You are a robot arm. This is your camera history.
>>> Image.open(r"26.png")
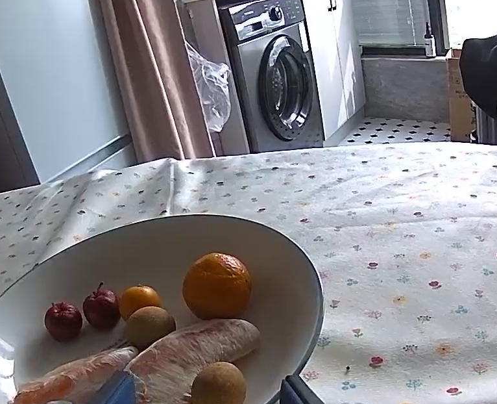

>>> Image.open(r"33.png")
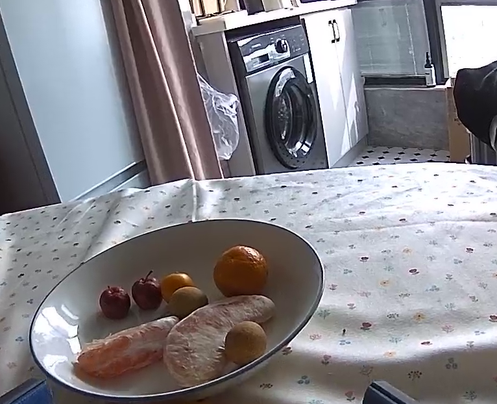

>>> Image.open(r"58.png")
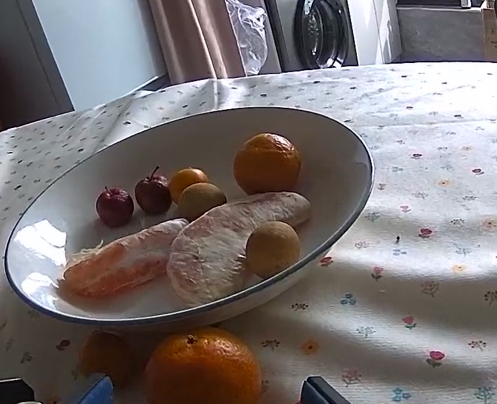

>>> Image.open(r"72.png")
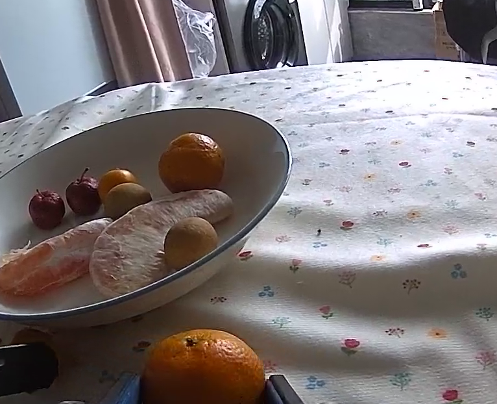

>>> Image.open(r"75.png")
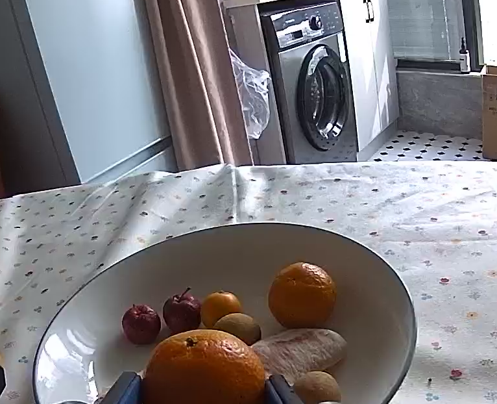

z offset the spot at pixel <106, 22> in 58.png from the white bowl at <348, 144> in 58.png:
84 cm
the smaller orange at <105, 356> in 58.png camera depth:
19 cm
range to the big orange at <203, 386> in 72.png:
12 cm
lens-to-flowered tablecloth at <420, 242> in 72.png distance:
23 cm
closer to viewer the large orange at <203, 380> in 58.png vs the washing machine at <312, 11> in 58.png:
the large orange
